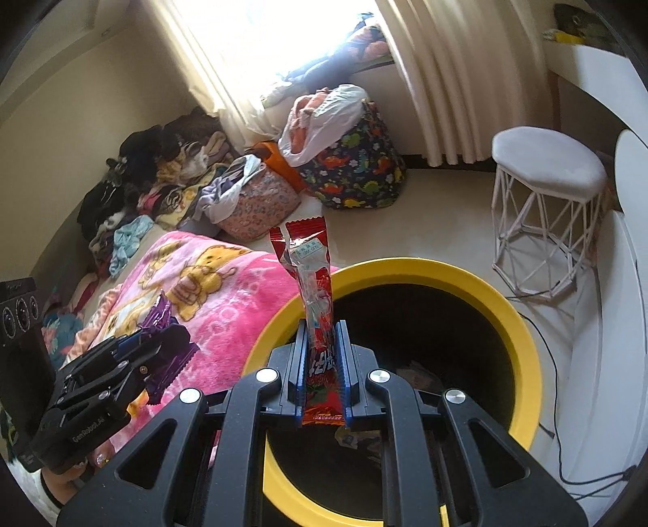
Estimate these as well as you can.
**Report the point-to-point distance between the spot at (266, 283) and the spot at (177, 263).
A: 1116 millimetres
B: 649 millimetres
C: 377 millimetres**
C

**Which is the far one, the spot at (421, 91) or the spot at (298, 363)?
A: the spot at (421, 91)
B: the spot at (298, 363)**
A

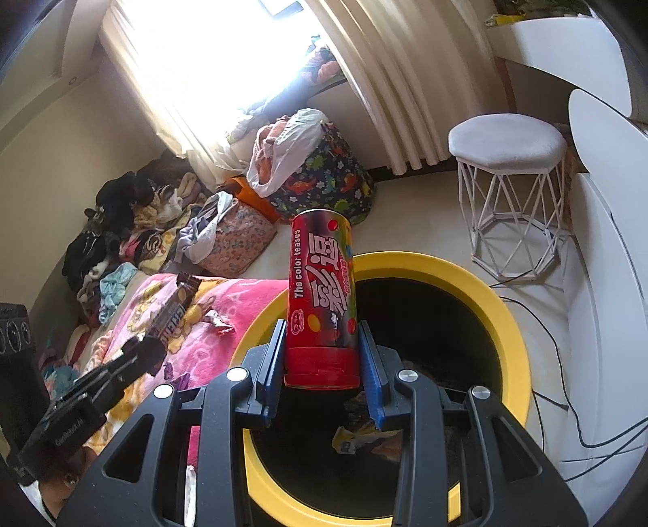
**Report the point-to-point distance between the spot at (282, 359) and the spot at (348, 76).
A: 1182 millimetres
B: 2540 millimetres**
A

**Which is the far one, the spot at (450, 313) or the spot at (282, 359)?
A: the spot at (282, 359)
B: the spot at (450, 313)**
B

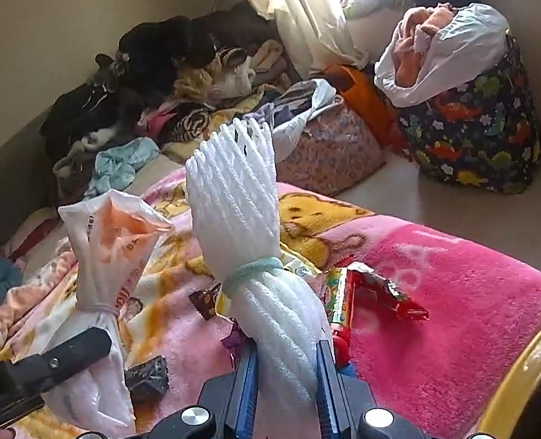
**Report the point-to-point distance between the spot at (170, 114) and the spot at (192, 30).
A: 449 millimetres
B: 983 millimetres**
A

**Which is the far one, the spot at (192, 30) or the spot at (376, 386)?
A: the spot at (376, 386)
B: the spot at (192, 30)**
B

